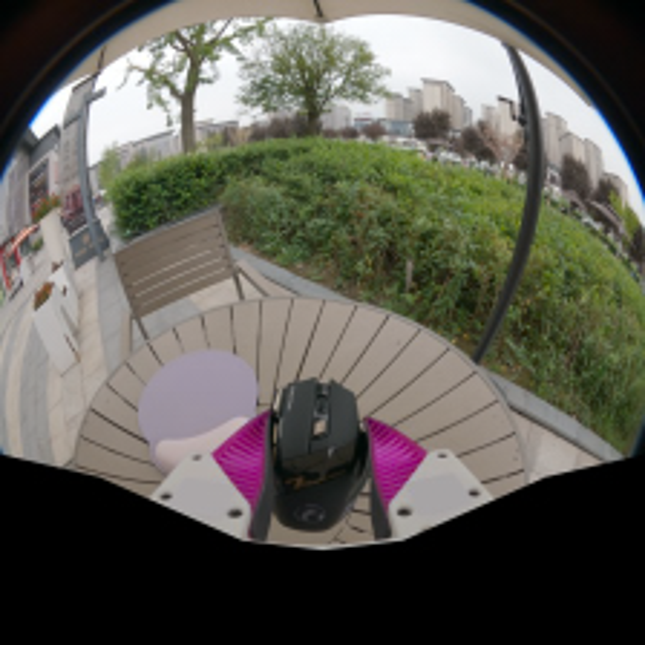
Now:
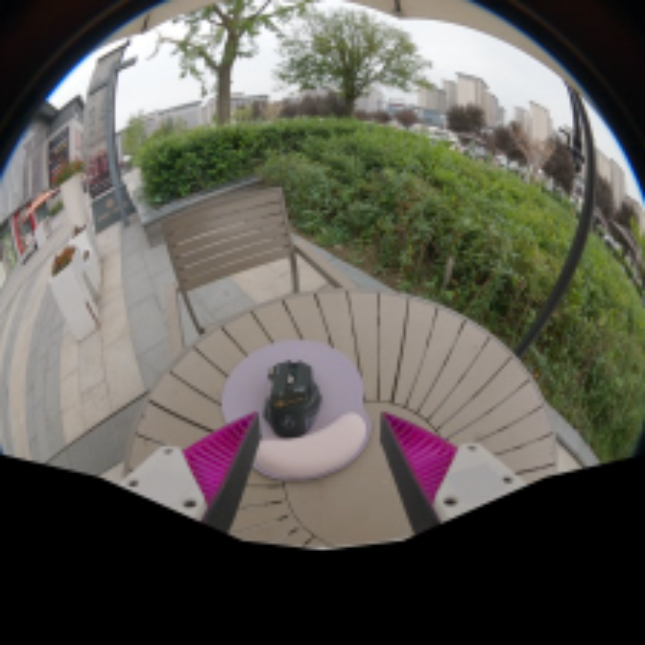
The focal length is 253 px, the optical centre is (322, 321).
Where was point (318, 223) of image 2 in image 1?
[278, 243]
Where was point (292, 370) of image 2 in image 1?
hidden
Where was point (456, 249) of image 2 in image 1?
[413, 250]
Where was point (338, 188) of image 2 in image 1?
[296, 207]
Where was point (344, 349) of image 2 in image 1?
[245, 355]
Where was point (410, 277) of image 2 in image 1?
[371, 287]
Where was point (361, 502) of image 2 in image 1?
hidden
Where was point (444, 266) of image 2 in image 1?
[404, 270]
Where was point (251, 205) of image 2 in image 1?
[192, 231]
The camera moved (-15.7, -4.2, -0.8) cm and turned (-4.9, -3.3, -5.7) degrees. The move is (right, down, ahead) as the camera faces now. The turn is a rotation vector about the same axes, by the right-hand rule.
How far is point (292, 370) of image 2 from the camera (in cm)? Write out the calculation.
Match in image 1: hidden, so can't triangulate
Estimated depth ≈ 38.4 cm
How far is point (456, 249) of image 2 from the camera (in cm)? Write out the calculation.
Match in image 1: (413, 250)
Lens distortion: too large to triangulate
Estimated depth ≈ 146.5 cm
